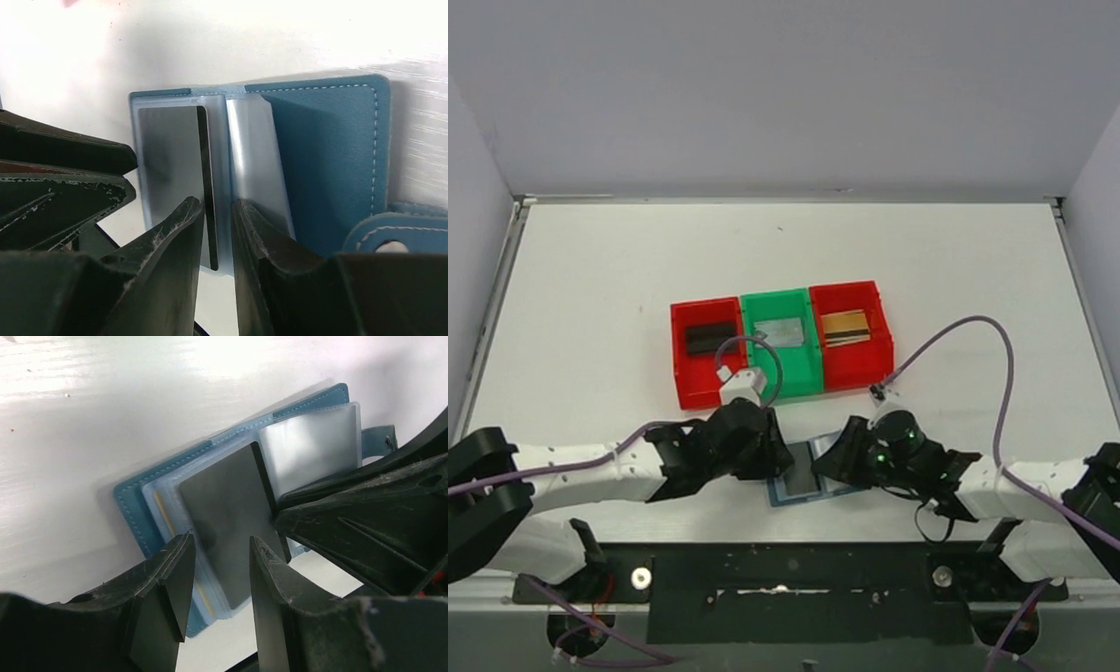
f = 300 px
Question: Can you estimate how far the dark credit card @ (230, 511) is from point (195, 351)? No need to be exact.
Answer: ~84 millimetres

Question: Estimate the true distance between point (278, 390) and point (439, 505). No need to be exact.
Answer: ~107 millimetres

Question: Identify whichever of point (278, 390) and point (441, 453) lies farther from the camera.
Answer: point (278, 390)

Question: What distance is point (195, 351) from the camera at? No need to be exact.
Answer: ~153 millimetres

